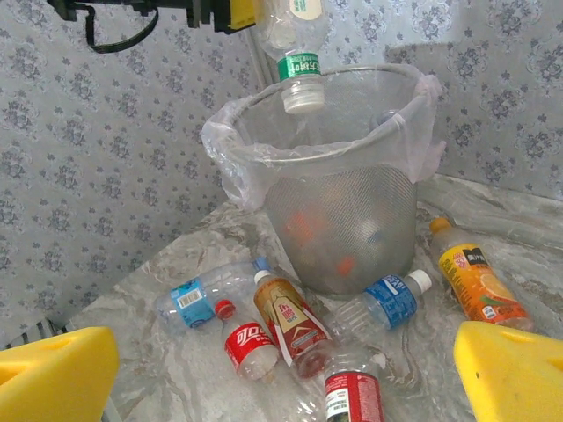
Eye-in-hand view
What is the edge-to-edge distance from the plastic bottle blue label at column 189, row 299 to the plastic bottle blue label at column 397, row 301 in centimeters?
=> About 24.4 centimeters.
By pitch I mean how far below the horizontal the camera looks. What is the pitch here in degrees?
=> About 36 deg.
